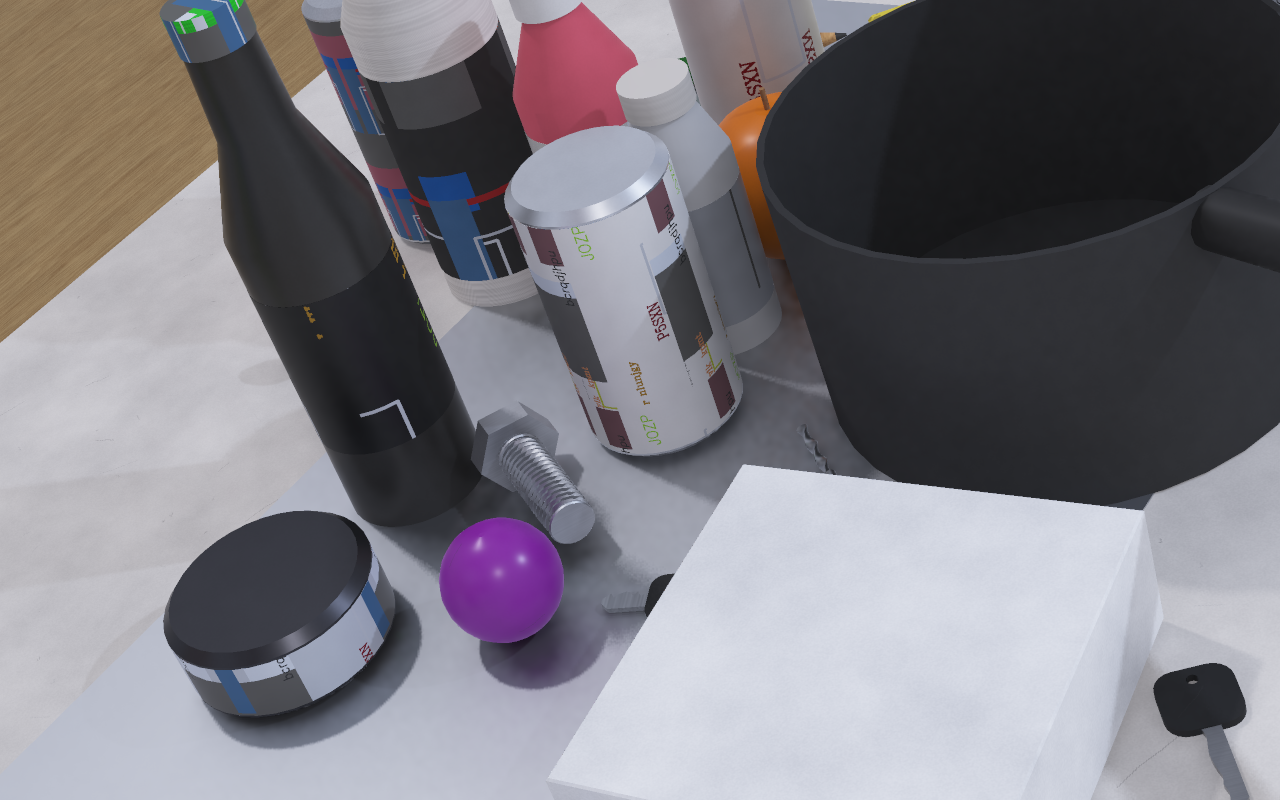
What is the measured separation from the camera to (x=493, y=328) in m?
0.942

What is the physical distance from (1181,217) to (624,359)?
228 mm

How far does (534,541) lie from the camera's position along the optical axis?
75.3 cm

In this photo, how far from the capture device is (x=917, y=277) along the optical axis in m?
0.691

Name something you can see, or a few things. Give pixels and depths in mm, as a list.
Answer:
- key [1205,714]: 649 mm
- bolt [532,469]: 811 mm

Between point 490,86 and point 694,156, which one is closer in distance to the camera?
point 694,156

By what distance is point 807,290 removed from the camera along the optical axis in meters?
0.752

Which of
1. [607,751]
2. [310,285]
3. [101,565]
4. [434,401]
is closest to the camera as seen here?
[607,751]

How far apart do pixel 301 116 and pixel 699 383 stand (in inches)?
7.34

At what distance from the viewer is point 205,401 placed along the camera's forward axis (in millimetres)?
965

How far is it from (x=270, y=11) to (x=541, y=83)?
3.006 m

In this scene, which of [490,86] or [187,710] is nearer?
[187,710]

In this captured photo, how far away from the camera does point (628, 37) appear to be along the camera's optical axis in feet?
3.717

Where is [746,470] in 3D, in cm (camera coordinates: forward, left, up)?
(73.0, -3.8, -2.5)

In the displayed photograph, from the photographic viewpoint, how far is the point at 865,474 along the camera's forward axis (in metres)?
0.789

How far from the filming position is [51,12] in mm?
4035

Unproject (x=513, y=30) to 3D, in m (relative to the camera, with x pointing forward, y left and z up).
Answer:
(1.181, 0.073, 0.212)

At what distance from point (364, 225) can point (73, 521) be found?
0.781 feet
